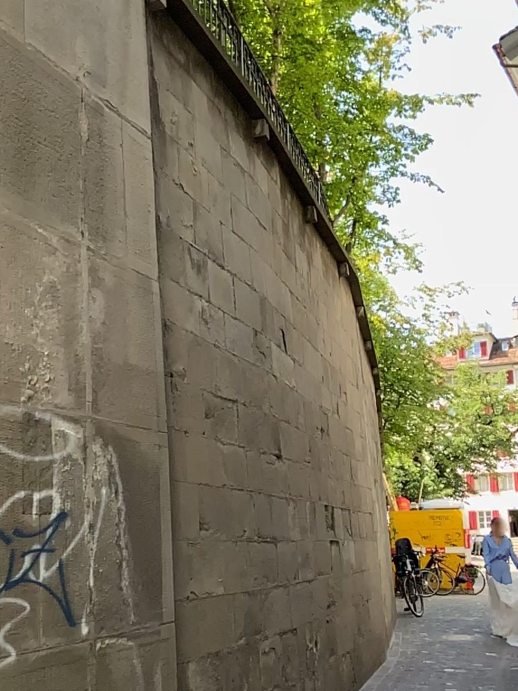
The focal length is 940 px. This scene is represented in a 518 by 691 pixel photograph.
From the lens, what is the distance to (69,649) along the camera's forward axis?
358 cm

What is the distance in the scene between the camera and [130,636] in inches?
158

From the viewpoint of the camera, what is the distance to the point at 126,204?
4433 millimetres

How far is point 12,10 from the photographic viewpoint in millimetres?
3821

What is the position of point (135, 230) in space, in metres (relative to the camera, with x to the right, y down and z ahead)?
(-0.58, -0.54, 4.48)

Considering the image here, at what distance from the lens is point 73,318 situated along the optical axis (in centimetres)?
391

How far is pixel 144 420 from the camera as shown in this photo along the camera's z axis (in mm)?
4356

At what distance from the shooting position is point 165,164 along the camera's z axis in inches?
196

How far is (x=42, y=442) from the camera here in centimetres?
359

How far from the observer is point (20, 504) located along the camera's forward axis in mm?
3405

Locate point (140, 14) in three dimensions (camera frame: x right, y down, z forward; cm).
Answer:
(-61, -170, 493)
